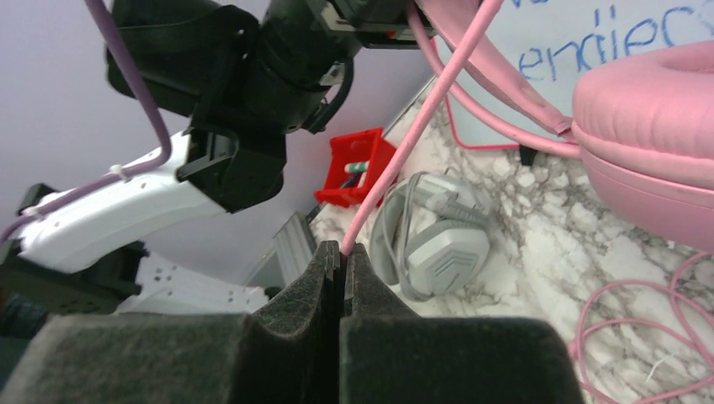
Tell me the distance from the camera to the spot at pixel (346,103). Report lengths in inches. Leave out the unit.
28.1
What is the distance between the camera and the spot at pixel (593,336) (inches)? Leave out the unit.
14.8
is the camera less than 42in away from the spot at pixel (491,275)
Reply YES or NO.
YES
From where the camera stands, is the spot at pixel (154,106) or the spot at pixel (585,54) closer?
spot at pixel (154,106)
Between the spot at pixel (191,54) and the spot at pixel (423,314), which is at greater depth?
spot at pixel (423,314)
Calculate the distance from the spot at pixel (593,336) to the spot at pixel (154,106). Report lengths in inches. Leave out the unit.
17.6
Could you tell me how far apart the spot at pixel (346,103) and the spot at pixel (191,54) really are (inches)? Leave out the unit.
20.7
